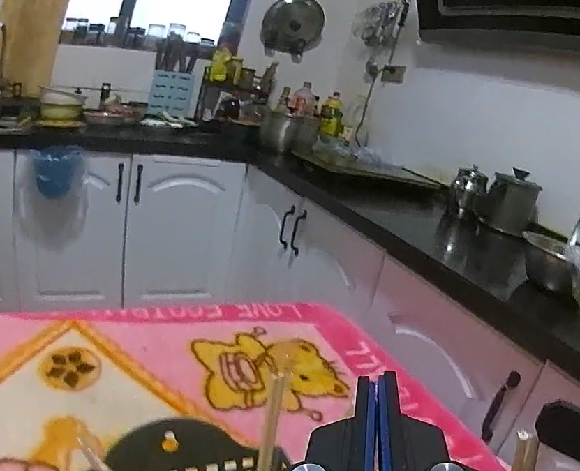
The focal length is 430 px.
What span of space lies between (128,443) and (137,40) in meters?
1.882

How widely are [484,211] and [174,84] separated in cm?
139.9

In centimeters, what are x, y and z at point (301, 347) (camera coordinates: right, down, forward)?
(1.6, 17.4, 65.8)

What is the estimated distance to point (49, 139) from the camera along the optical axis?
3.904 feet

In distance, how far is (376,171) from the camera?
47.79 inches

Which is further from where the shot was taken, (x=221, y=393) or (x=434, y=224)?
(x=434, y=224)

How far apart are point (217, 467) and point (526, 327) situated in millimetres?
427

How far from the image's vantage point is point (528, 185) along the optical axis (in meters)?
0.977

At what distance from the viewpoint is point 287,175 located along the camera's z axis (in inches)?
47.34

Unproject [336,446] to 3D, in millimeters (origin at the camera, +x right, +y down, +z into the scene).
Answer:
(9, 45, 83)

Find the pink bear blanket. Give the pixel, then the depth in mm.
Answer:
(21,390), 431 mm

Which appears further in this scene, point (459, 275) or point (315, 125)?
point (315, 125)

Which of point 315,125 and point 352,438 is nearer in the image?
point 352,438

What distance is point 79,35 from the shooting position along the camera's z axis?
5.221 feet

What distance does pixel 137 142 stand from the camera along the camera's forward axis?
1.324 m

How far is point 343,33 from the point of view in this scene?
6.489ft

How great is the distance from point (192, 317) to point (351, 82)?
1570mm

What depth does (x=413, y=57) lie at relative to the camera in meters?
1.597
